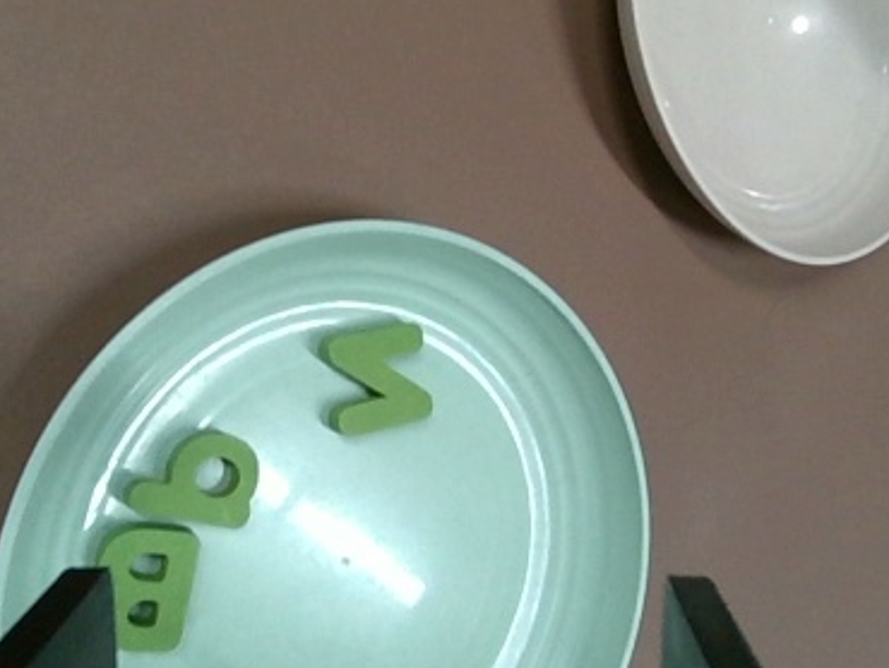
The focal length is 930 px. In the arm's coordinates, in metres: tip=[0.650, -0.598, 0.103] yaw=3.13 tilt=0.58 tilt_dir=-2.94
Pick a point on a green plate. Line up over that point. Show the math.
Green plate: at (412, 623)
Where the gripper would land: (211, 512)
Gap right in the picture ≈ 0.065 m
Gap up in the picture ≈ -0.044 m
Picture right, in the arm's axes = (cos(yaw), sin(yaw)) = (cos(3.13), sin(3.13)) = (-1.000, 0.012)
Picture up, in the arm's axes = (-sin(yaw), cos(yaw)) = (-0.012, -1.000)
Move = gap right × picture right + gap up × picture up = 0.065 × (-1.000, 0.012) + (-0.044) × (-0.012, -1.000) = (-0.064, 0.045) m
New position = tip + move = (0.650, -0.598) + (-0.064, 0.045) = (0.586, -0.553) m
Distance to move = √((-0.064)² + 0.045²) = 0.078 m
Already lined up (within 0.02 m)? 0.078 ≥ 0.02, so no
